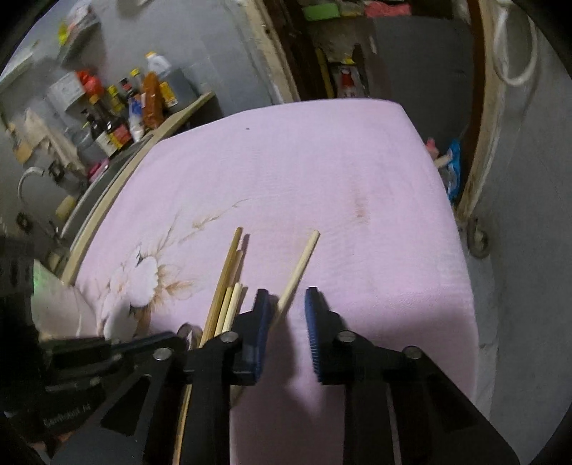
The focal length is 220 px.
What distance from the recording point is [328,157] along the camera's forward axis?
184mm

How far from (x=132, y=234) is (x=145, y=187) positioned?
9.8cm

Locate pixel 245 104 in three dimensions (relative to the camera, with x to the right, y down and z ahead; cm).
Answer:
(-12.8, -44.9, 63.0)

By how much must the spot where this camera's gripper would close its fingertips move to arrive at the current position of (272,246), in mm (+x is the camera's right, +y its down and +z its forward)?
(-8, -31, 19)

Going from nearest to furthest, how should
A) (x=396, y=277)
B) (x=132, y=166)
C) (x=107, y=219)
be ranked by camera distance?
(x=396, y=277) < (x=107, y=219) < (x=132, y=166)

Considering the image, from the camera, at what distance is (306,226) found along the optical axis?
0.488 feet

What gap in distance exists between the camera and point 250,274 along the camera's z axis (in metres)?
0.142

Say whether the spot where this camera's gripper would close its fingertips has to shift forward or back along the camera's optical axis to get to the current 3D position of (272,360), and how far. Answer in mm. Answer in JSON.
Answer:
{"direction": "back", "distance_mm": 25}

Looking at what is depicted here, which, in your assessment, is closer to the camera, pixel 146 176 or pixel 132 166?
pixel 146 176

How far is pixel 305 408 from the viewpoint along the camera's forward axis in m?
0.085

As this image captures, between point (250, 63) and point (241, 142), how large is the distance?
48.5cm

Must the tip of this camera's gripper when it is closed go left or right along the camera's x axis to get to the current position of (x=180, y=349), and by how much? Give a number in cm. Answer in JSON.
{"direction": "left", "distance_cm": 6.9}

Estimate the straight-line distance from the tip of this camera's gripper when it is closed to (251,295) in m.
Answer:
0.021

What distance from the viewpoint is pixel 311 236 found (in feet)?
0.461

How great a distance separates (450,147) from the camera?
775 millimetres

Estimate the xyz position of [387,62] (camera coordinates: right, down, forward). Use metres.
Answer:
(0.438, -0.742, 0.623)

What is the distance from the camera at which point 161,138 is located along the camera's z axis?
17.56 inches

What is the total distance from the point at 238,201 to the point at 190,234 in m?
0.053

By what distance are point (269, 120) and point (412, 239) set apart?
230 mm

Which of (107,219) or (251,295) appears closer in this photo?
(251,295)

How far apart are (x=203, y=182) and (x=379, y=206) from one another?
17.9 cm

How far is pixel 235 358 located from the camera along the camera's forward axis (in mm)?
70

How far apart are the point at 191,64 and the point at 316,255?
2.484 feet

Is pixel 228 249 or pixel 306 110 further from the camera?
pixel 306 110

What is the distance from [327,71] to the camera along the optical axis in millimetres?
1249

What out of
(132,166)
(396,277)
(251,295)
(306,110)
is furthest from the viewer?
(132,166)

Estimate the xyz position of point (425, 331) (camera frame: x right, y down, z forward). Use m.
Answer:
(0.071, 0.047, 0.087)
